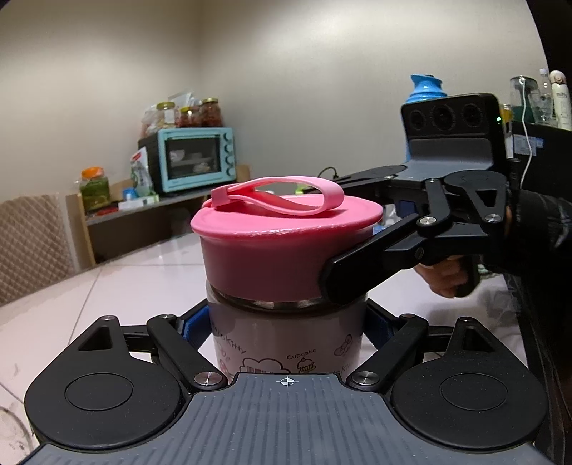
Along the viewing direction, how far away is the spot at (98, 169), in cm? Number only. 92.6
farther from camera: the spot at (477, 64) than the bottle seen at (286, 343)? yes
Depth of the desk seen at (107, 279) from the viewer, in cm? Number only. 41.0
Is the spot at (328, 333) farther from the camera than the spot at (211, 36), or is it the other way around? spot at (211, 36)
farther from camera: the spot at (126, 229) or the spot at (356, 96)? spot at (126, 229)
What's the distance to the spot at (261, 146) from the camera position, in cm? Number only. 128.5
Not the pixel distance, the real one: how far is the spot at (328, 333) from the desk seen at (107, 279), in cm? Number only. 46.9
